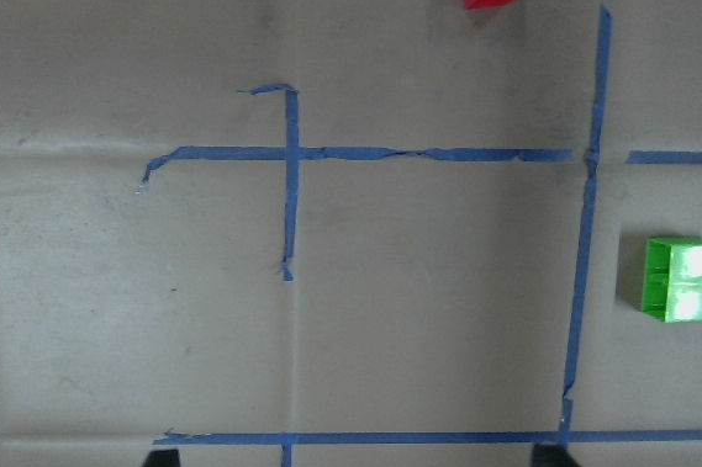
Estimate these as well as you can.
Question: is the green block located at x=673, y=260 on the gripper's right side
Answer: Yes.

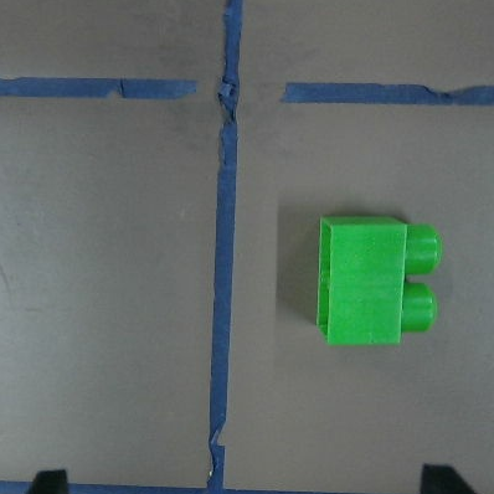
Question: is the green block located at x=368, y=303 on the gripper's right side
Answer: Yes.

